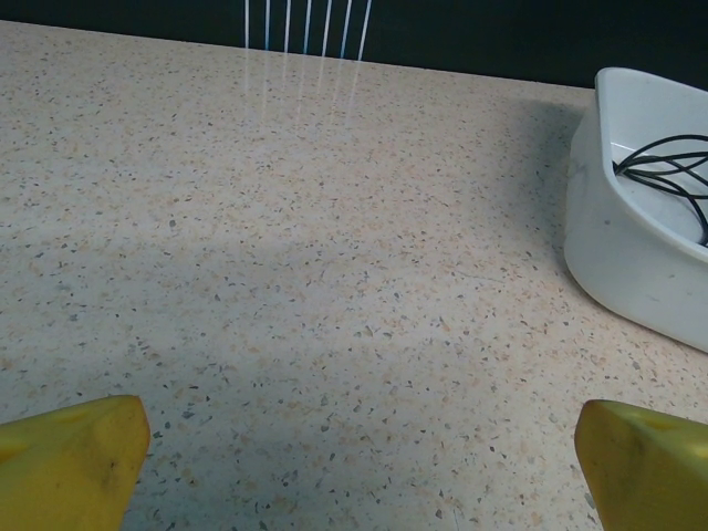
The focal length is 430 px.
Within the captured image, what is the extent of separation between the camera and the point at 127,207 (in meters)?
0.234

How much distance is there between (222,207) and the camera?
248mm

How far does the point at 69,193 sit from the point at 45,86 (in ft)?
0.405

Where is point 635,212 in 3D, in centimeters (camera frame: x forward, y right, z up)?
(20.0, 13.2, 2.4)

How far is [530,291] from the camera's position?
0.246m

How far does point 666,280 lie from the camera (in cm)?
20.7

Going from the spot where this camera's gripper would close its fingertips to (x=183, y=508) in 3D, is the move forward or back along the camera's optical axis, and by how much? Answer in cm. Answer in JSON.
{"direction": "forward", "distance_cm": 5.0}

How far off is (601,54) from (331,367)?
0.488m

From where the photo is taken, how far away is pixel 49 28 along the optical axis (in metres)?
0.359

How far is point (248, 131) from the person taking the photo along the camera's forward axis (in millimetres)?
306

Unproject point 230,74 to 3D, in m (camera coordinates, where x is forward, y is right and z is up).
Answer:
(0.358, -0.103, 0.159)

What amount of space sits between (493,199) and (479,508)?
204 mm

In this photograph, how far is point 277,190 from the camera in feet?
0.871

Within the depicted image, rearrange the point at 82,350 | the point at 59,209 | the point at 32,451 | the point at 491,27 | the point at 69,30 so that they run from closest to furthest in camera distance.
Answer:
the point at 32,451 < the point at 82,350 < the point at 59,209 < the point at 69,30 < the point at 491,27

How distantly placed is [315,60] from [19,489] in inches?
16.29

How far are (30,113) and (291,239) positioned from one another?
7.74 inches

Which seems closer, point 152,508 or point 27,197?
point 152,508

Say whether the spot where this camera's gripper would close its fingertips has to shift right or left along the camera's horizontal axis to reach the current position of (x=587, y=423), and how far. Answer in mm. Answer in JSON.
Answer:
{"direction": "right", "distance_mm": 47}

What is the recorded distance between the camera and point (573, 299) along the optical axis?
247mm

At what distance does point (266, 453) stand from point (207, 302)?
0.248 feet

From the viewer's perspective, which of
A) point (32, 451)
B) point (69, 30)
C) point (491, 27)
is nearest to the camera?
point (32, 451)

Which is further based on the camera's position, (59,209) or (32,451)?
(59,209)

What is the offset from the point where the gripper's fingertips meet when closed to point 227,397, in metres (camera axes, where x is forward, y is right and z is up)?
(0.079, -0.052, -0.019)

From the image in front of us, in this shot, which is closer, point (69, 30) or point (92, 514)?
point (92, 514)

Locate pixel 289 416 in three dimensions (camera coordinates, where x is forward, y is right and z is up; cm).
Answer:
(17.2, -2.6, -6.1)

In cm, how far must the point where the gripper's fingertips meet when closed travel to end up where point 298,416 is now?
8.7

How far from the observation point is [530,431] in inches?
7.31
